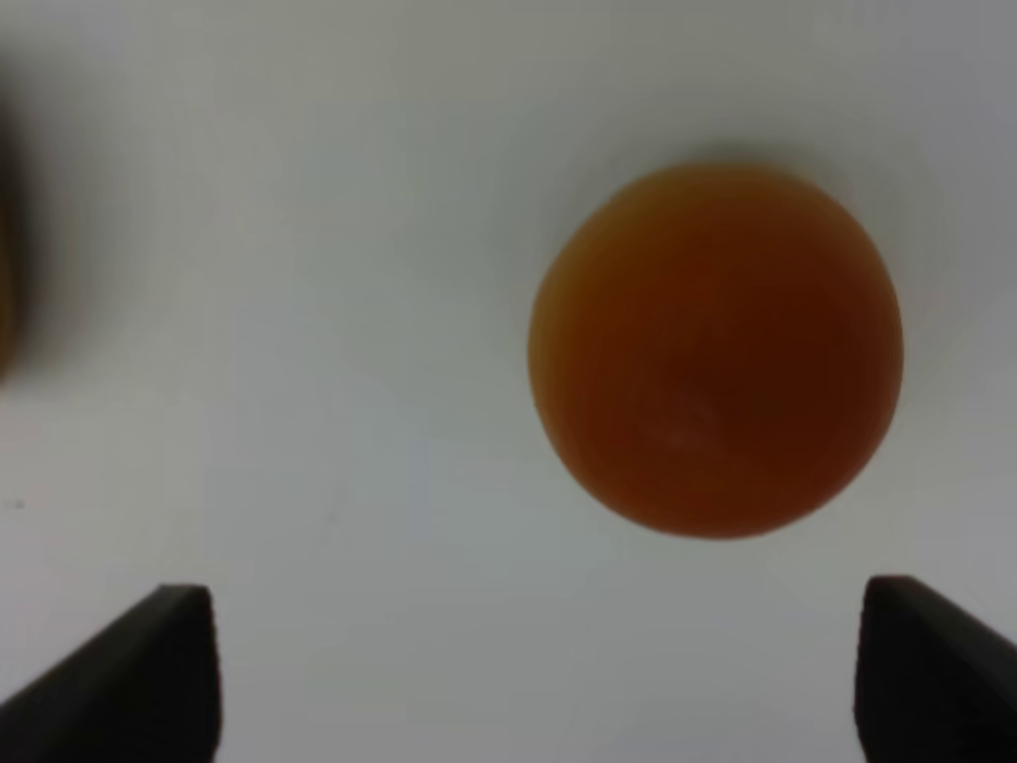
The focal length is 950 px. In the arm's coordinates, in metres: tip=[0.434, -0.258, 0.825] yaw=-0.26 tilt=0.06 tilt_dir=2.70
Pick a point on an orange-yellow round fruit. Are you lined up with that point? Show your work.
Orange-yellow round fruit: pixel (714, 348)
Going straight down, the gripper lands at: (548, 422)
Gap right in the image ≈ 0.028 m
Gap up in the image ≈ 0.018 m
Image right, in the arm's axes = (cos(yaw), sin(yaw)) = (cos(-0.26), sin(-0.26)) = (0.966, -0.257)
Image up, in the arm's axes = (-sin(yaw), cos(yaw)) = (0.257, 0.966)
Move = gap right × image right + gap up × image up = 0.028 × (0.966, -0.257) + 0.018 × (0.257, 0.966) = (0.032, 0.010) m
New position = tip + move = (0.434, -0.258) + (0.032, 0.010) = (0.466, -0.248) m
Length of the move = √(0.032² + 0.010²) = 0.034 m
Lined up (within 0.02 m)? 0.034 ≥ 0.02, so no
